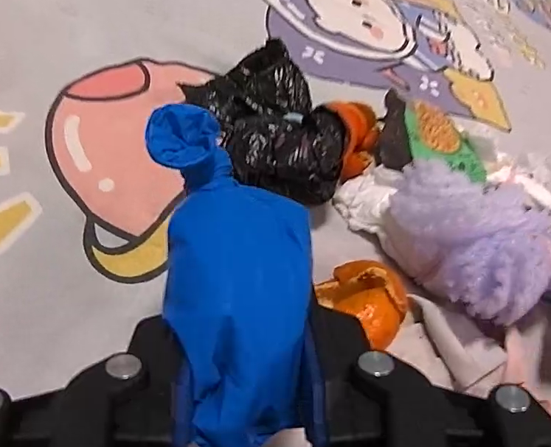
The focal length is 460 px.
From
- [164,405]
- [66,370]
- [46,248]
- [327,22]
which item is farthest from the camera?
[327,22]

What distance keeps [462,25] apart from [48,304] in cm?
52.5

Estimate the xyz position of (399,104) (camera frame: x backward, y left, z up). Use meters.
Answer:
(-0.265, -0.077, 0.071)

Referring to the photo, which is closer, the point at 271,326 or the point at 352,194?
the point at 271,326

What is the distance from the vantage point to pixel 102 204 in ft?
0.698

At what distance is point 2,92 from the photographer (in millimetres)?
227

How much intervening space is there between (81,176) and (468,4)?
554mm

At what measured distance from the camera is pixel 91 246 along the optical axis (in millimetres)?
199

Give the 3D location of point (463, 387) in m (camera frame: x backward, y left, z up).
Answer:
(-0.205, -0.095, -0.085)

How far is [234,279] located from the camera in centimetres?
10.0

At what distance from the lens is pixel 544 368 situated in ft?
0.792

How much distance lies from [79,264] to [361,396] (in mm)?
155

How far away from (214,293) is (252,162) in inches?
5.14

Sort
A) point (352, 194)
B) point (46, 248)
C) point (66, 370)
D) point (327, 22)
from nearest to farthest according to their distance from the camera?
point (66, 370) → point (46, 248) → point (352, 194) → point (327, 22)

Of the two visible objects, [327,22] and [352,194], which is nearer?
[352,194]

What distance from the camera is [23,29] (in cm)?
26.3

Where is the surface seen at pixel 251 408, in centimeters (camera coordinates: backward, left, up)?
(-9.2, 0.5, -4.0)

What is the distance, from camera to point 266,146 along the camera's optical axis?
219 mm

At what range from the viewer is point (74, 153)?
0.223 metres

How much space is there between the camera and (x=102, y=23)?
291mm

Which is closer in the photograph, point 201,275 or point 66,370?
point 201,275

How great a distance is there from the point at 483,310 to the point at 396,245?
0.060 m

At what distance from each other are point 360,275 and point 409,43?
0.301m
